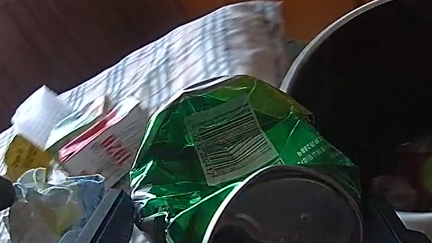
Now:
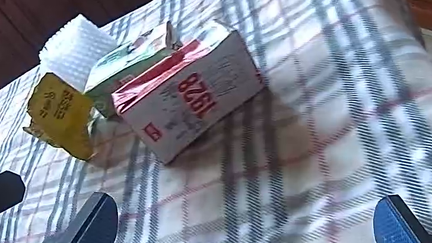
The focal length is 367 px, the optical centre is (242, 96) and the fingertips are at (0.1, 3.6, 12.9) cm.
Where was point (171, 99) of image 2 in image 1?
[98, 153]
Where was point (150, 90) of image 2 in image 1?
[83, 146]
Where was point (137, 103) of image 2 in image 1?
[75, 155]
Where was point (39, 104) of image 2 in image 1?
[12, 157]
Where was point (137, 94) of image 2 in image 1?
[75, 149]
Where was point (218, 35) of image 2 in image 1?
[127, 107]
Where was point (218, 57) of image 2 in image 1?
[128, 123]
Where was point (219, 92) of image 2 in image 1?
[131, 147]
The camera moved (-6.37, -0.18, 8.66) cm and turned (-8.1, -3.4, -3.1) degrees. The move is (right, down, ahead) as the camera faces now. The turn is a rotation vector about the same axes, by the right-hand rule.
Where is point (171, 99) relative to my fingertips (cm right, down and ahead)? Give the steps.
In image 1: (98, 153)
Lens distortion: too large to triangulate
Estimated depth ≈ 20.8 cm
Right of the camera = (x - centre x) · depth / focal length = (171 - 242) · 20.8 / 367 = -4.0 cm
Down from the camera = (y - centre y) · depth / focal length = (99 - 96) · 20.8 / 367 = 0.2 cm
From the fingertips = (right, down, depth) - fingertips = (-4.0, 0.2, 20.8) - (0.1, 3.6, 12.9) = (-4.1, -3.4, 7.9) cm
Between the fingers? no
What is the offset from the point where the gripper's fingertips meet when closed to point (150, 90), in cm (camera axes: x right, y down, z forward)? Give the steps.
In image 1: (83, 146)
Lens distortion: too large to triangulate
Estimated depth ≈ 20.0 cm
Right of the camera = (x - centre x) · depth / focal length = (150 - 242) · 20.0 / 367 = -5.0 cm
Down from the camera = (y - centre y) · depth / focal length = (90 - 96) · 20.0 / 367 = -0.3 cm
From the fingertips = (right, down, depth) - fingertips = (-5.0, -0.3, 20.0) - (0.1, 3.6, 12.9) = (-5.1, -3.9, 7.1) cm
Between the fingers? no
